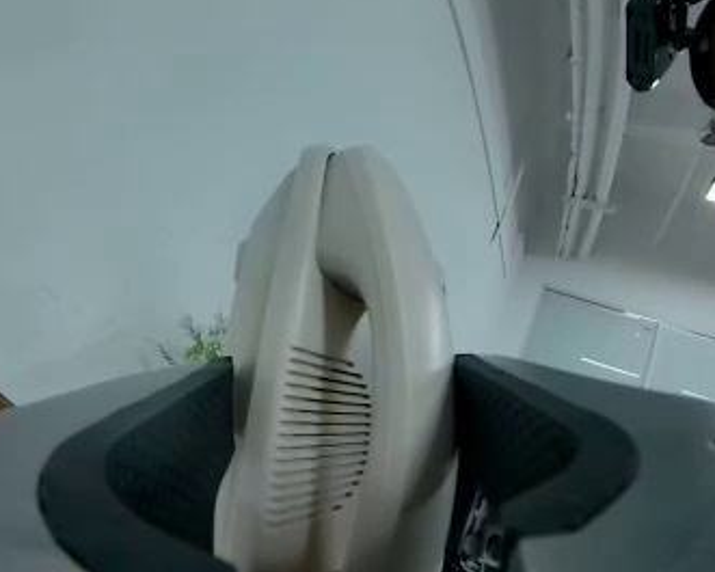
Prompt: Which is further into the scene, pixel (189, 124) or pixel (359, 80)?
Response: pixel (359, 80)

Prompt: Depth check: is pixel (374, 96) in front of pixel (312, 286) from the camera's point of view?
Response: no

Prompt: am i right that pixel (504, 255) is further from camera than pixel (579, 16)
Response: yes

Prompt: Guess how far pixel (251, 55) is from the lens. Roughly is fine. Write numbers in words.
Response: forty-two centimetres

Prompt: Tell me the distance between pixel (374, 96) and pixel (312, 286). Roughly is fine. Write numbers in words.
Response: seventy-five centimetres

